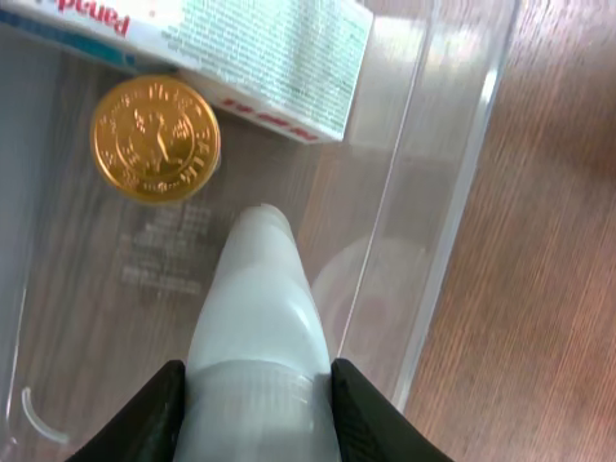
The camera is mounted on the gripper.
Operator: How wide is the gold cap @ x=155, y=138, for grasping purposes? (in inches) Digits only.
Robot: 1.5
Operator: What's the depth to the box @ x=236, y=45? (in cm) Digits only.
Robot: 13.0
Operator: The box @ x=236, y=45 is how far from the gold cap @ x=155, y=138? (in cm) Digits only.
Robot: 3.9
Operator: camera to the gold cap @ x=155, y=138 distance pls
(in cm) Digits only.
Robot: 12.7
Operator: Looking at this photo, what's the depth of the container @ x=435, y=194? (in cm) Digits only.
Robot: 20.3
